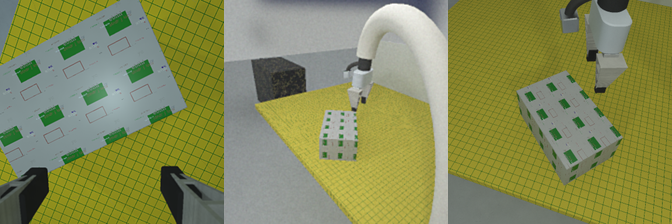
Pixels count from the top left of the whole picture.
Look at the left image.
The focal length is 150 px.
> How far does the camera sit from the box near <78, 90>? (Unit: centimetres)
15.6
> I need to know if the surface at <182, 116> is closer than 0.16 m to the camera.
no
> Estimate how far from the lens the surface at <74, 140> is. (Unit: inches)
6.4
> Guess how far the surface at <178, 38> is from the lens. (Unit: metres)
0.229
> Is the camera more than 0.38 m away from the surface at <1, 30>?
yes
